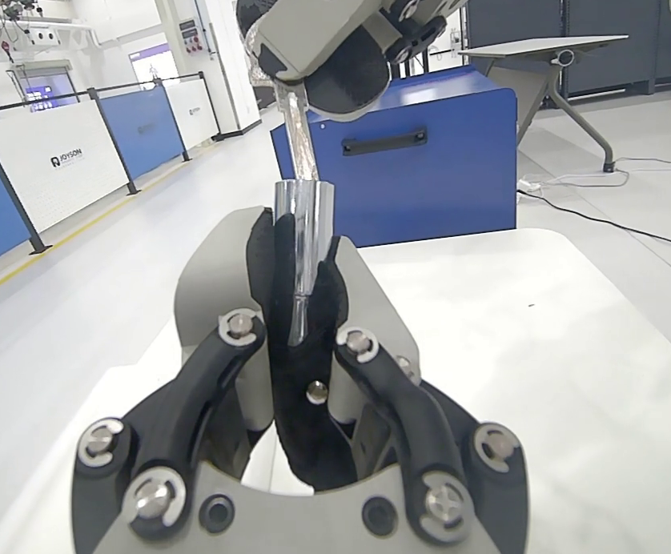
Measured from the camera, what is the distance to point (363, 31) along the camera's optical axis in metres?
0.14

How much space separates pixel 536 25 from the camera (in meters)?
3.30

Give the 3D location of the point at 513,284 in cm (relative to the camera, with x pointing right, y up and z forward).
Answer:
(22.6, -0.9, 50.6)

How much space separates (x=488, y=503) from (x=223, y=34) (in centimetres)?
644.8

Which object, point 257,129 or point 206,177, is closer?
point 206,177

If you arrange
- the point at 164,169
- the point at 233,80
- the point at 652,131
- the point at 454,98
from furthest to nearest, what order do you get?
the point at 233,80 → the point at 164,169 → the point at 652,131 → the point at 454,98

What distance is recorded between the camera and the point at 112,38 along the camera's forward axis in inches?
207.50

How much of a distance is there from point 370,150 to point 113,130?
4241mm

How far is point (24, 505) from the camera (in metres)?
0.29

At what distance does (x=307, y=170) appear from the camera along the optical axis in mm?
127

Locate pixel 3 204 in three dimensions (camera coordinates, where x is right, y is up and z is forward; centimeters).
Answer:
(-258.1, 55.0, 265.2)

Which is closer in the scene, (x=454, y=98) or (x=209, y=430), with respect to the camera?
(x=209, y=430)

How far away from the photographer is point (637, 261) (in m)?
1.54

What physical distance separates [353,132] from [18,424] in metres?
1.55

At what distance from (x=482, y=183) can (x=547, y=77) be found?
1.91 meters

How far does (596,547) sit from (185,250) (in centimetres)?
243.5

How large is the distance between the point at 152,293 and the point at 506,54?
92.01 inches

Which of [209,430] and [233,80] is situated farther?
[233,80]

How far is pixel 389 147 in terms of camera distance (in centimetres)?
62.5

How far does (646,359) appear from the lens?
36.9 centimetres

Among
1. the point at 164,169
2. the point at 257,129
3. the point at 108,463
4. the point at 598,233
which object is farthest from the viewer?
the point at 257,129

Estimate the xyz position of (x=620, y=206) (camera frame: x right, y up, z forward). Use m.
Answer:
(1.397, 0.346, 1.921)

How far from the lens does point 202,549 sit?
56 millimetres
